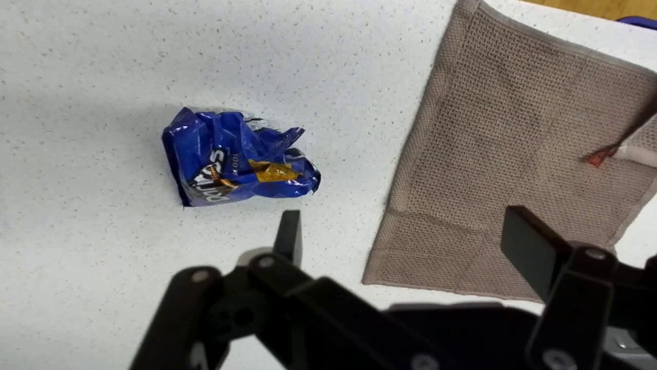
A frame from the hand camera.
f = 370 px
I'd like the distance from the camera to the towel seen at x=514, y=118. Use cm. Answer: 39.9 cm
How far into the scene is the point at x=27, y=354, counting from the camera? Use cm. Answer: 47.4 cm
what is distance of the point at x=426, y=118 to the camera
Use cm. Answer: 38.2 cm
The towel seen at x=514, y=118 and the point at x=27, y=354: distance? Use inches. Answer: 25.6 in
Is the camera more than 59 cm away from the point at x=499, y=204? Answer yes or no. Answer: no
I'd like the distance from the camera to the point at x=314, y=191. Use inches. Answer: 15.1 in
